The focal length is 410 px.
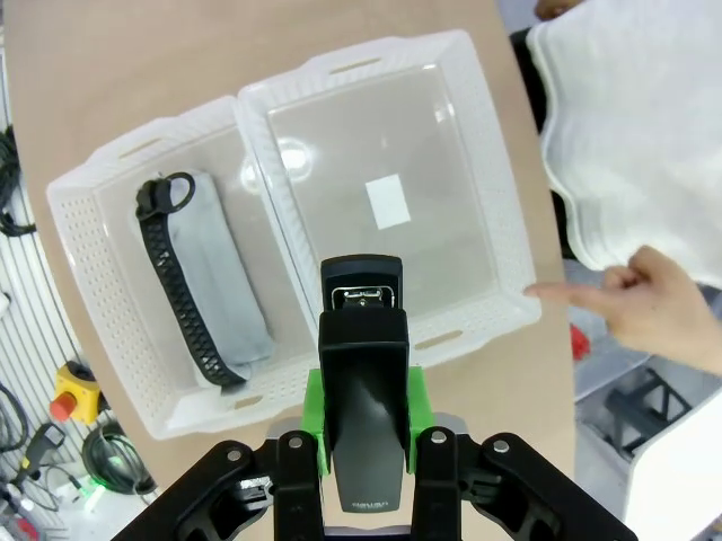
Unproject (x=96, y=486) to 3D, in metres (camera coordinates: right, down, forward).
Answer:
(-0.497, 0.384, 0.569)

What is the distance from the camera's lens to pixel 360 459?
0.415ft

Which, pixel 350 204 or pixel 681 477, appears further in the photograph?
pixel 681 477

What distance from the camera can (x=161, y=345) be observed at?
16.51 inches

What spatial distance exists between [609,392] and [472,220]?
1413mm

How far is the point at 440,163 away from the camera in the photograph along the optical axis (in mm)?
410

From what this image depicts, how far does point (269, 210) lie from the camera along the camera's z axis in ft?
1.108

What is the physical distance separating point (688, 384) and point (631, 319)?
2.014 m

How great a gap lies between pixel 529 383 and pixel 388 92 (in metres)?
0.387

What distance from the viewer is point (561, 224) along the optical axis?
0.516 m

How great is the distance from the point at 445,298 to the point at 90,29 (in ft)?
1.695

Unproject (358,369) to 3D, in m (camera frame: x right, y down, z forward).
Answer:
(-0.002, 0.026, 0.116)

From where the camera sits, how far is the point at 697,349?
8.79 inches

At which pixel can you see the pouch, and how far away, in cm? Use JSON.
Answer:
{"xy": [216, 283], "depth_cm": 39.7}

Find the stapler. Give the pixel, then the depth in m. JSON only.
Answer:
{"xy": [363, 395], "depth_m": 0.118}

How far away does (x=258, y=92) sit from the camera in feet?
1.044

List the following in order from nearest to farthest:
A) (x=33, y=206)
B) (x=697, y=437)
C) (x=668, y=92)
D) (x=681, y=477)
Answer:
(x=668, y=92) → (x=33, y=206) → (x=681, y=477) → (x=697, y=437)

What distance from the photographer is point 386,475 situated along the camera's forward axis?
0.130 meters

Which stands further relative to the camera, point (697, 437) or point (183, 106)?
point (697, 437)
